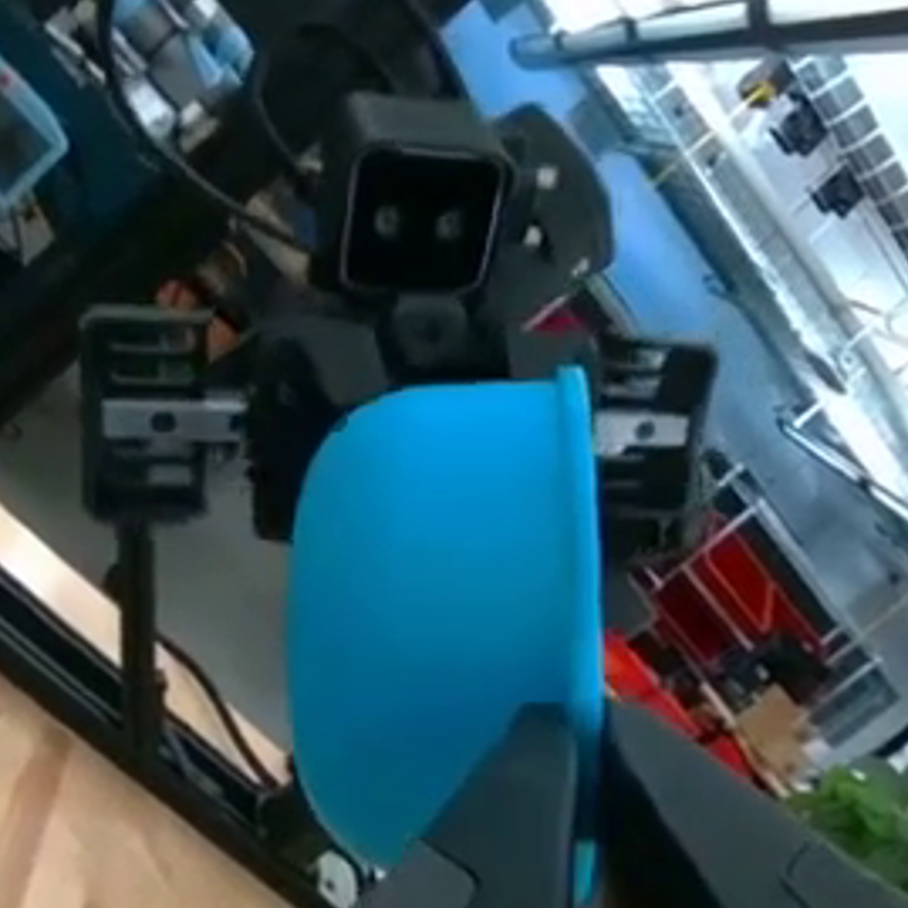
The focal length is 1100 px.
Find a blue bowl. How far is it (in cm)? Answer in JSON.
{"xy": [443, 538], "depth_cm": 11.1}
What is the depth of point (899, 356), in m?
4.91
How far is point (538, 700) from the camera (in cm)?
10.6
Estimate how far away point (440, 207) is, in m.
0.31
